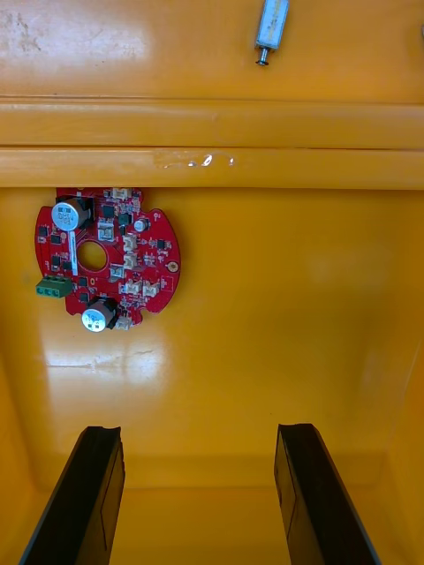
Question: Need depth of the point at (311, 72) from the camera. (in cm) Just the number.
Answer: 17.8

Question: Along the viewing direction, how far away is the point at (128, 525)? (in cm) Just the number.
Answer: 28.3

Question: Which one's further back, the point at (115, 113) or the point at (360, 470)?
Answer: point at (360, 470)

Question: Camera-to-point at (84, 161) range? (in cm) Just the number.
Answer: 13.3

Question: Do you think the point at (19, 146) or the point at (203, 267) is closer to the camera?
Answer: point at (19, 146)

